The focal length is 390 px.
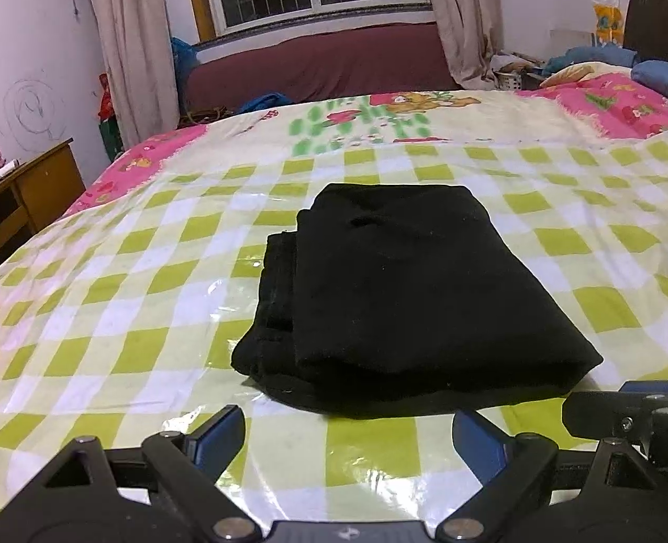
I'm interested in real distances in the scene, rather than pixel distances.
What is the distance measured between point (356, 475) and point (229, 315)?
0.665 feet

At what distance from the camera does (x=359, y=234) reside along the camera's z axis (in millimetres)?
329

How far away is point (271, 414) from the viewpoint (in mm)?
251

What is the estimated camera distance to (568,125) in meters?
0.784

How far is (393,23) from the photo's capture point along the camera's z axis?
6.613 ft

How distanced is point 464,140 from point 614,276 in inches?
18.91

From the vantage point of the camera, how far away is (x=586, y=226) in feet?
1.305

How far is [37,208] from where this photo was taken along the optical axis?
112.6 centimetres

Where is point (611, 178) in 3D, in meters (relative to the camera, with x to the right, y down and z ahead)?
(0.476, -0.177, 0.540)

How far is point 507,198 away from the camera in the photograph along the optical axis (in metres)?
0.481

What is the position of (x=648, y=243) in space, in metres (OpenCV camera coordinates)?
(0.375, -0.047, 0.356)

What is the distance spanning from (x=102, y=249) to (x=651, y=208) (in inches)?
33.47

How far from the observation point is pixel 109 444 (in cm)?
23.9

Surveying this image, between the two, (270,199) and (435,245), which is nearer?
(435,245)

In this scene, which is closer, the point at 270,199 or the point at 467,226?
the point at 467,226

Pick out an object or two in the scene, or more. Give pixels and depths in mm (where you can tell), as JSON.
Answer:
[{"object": "wooden cabinet", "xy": [4, 209]}, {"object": "pink cartoon bedspread", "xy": [622, 99], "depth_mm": 795}, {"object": "green-and-white checked plastic sheet", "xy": [109, 283], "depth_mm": 448}, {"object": "maroon bench", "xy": [319, 63], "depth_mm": 2089}]

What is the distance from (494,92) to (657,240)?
3.062 ft

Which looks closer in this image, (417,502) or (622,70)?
(417,502)
